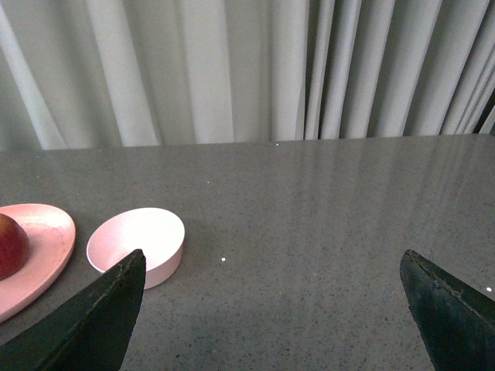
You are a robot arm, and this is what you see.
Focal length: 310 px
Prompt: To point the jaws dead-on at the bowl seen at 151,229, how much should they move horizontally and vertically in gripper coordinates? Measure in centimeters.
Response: To center the bowl seen at 151,229 on the tool axis, the gripper moves 14.5 centimeters to the left and 19.9 centimeters down.

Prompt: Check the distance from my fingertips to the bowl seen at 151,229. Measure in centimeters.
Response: About 36.7 centimeters straight-line.

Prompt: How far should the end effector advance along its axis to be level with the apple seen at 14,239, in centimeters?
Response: It's 21.9 centimeters.

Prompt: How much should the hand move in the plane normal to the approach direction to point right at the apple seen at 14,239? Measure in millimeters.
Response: Move the gripper 298 millimeters to the left and 174 millimeters down.

